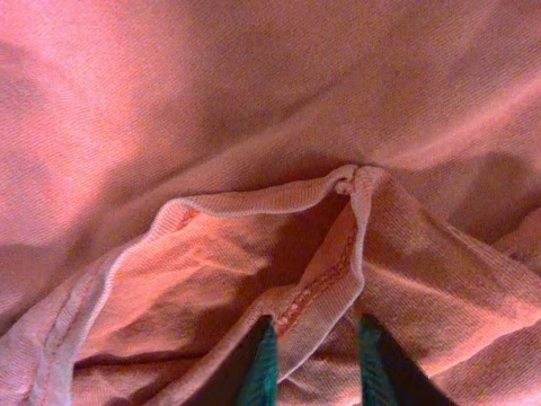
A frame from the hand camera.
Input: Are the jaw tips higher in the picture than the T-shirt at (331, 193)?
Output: No.
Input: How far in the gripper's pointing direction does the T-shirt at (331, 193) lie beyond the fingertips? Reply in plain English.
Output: Along the gripper's pointing direction, the T-shirt at (331, 193) lies ahead of the fingertips by 2.2 cm.
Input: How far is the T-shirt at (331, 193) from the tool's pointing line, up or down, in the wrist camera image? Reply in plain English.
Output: The gripper's vertical error to the T-shirt at (331, 193), expressed in its own frame, is 3.0 cm up.
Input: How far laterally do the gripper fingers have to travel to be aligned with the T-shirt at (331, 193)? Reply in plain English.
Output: The TCP must translate sideways to align with the T-shirt at (331, 193), by 0.4 cm right.
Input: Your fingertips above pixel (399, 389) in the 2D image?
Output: Yes.
